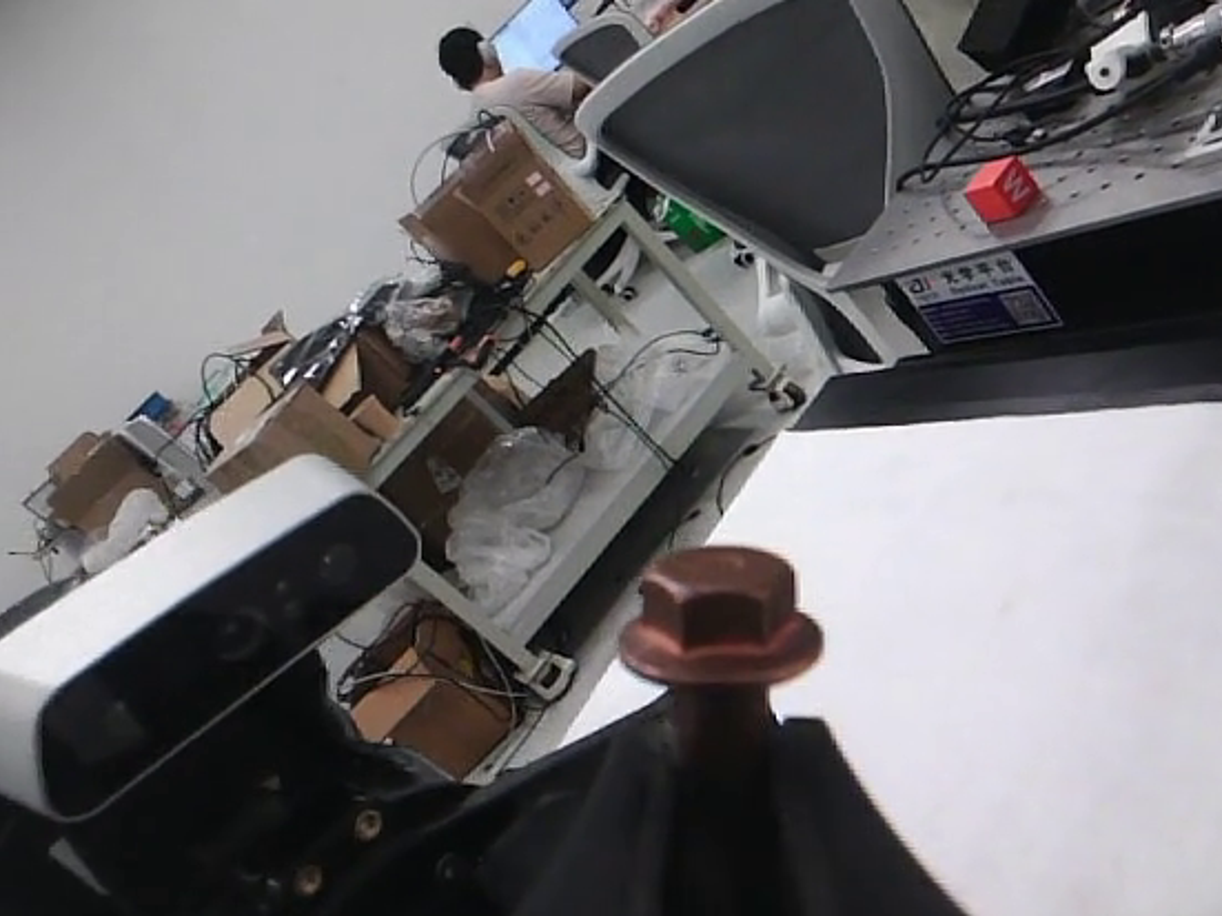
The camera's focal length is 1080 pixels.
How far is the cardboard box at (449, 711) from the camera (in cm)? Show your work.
Physical size ≈ 33.1 cm
Edge pixels: (391, 666), (494, 747)
Apparent size = sqrt((494 - 391)^2 + (747 - 666)^2) = 131 px
Distance from the camera = focal length * physical size / apparent size = 1080 * 33.1 / 131 = 272.9 cm
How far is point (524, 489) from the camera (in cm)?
286.8
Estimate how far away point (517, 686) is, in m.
2.752
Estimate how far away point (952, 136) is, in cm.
91.6
